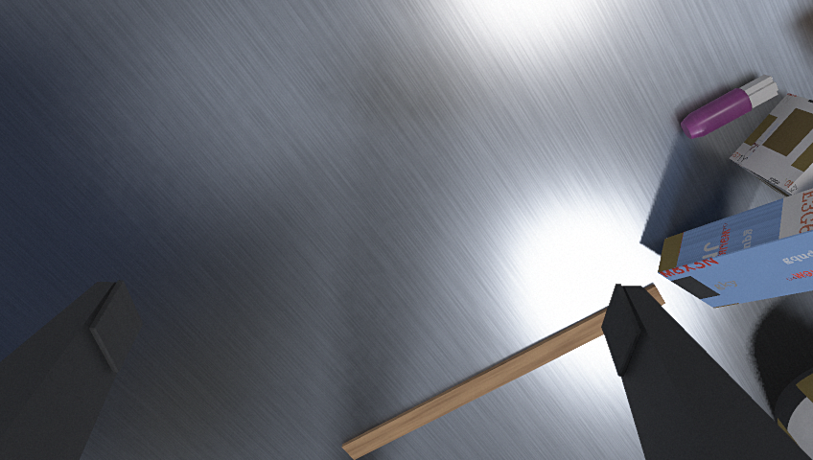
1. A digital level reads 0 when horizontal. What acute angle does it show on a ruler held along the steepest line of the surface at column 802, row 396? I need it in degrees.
88°
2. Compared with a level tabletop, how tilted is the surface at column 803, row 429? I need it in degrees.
88°
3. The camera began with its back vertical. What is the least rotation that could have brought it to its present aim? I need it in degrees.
66°
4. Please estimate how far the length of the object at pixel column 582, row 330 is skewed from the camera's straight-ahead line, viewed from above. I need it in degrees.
53°
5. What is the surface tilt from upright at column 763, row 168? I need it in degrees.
0°
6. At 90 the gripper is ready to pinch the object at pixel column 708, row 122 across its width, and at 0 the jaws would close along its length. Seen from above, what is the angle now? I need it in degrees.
33°
